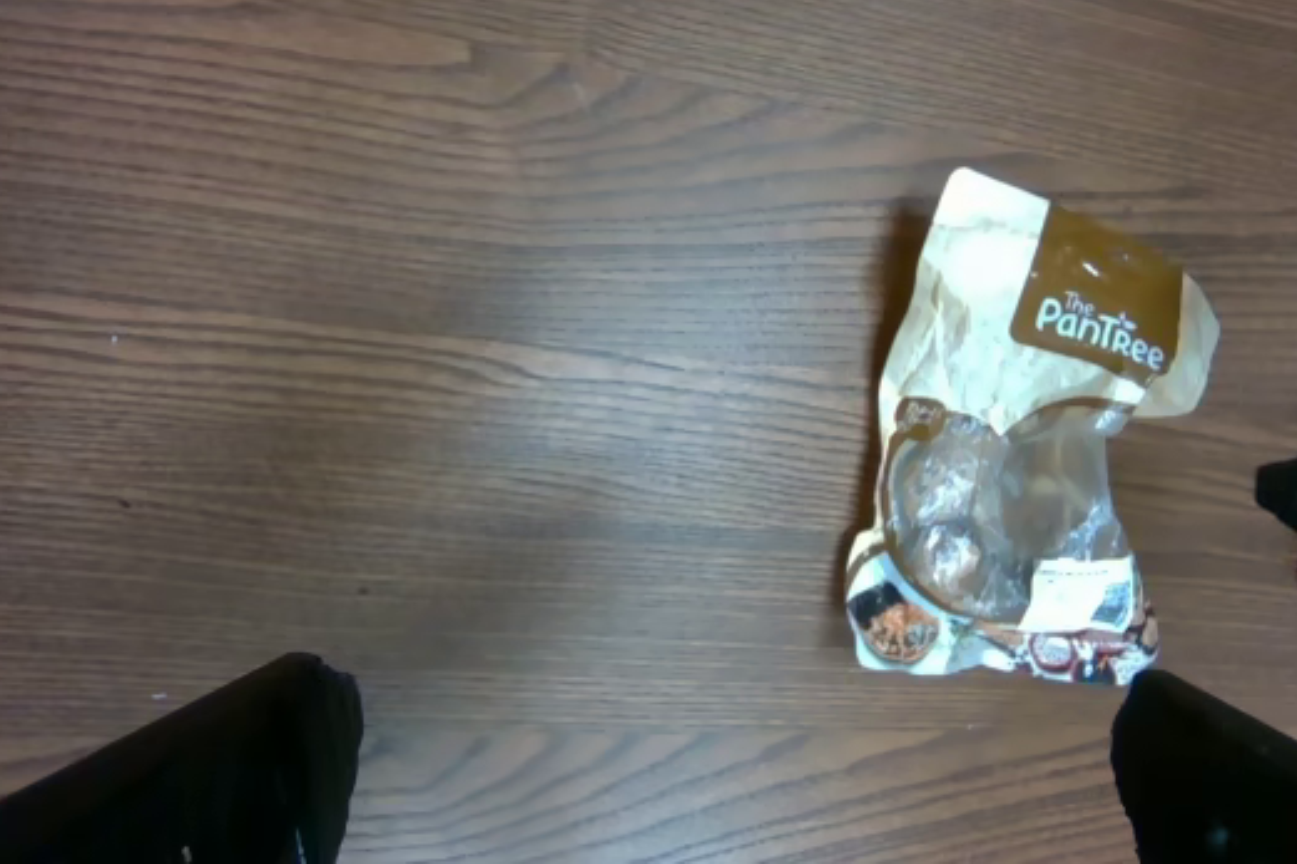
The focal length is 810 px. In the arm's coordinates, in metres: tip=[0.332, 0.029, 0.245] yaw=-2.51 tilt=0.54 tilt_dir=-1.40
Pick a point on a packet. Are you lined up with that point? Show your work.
Packet: pixel (1054, 344)
Where the gripper would land: (570, 512)
Offset right in the picture ≈ 0.187 m
Offset up in the picture ≈ 0.069 m
Picture right, in the arm's axes = (cos(yaw), sin(yaw)) = (cos(-2.51), sin(-2.51)) = (-0.807, -0.590)
Picture up, in the arm's axes = (-sin(yaw), cos(yaw)) = (0.590, -0.807)
Move = offset right · picture right + offset up · picture up = 0.187 · (-0.807, -0.590) + 0.069 · (0.590, -0.807) = (-0.110, -0.166) m
New position = tip + move = (0.332, 0.029) + (-0.110, -0.166) = (0.222, -0.137) m
Distance to move = √((-0.110)² + (-0.166)²) = 0.199 m
Lined up (within 0.02 m)? 0.199 ≥ 0.02, so no
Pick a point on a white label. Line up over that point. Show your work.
White label: pixel (1081, 591)
Where the gripper would land: (570, 512)
Offset right in the picture ≈ 0.212 m
Offset up in the picture ≈ -0.034 m
Picture right, in the arm's axes = (cos(yaw), sin(yaw)) = (cos(-2.51), sin(-2.51)) = (-0.807, -0.590)
Picture up, in the arm's axes = (-sin(yaw), cos(yaw)) = (0.590, -0.807)
Move = offset right · picture right + offset up · picture up = 0.212 · (-0.807, -0.590) + (-0.034) · (0.590, -0.807) = (-0.191, -0.098) m
New position = tip + move = (0.332, 0.029) + (-0.191, -0.098) = (0.141, -0.069) m
Distance to move = √((-0.191)² + (-0.098)²) = 0.215 m
Lined up to begin with (within 0.02 m)? 0.215 ≥ 0.02, so no
